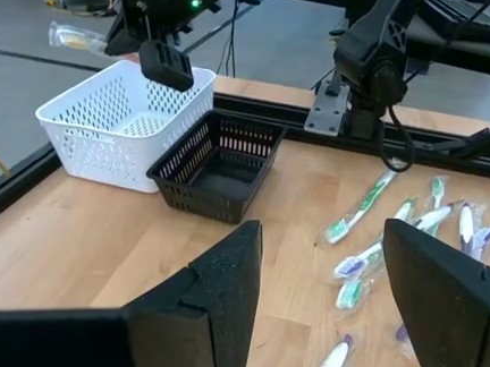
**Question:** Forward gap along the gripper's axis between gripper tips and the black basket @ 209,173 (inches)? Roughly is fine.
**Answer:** Still 13 in.

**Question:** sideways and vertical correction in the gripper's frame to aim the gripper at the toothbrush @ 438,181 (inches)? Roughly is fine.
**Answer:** Go 7 in right and 5 in down.

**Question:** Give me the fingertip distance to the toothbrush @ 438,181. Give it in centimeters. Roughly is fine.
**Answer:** The toothbrush @ 438,181 is 41 cm away.

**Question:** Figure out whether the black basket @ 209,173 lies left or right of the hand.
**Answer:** For the black basket @ 209,173, it's left.

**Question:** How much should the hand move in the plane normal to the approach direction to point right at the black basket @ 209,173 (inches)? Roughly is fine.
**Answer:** Shift 4 in left and 4 in down.

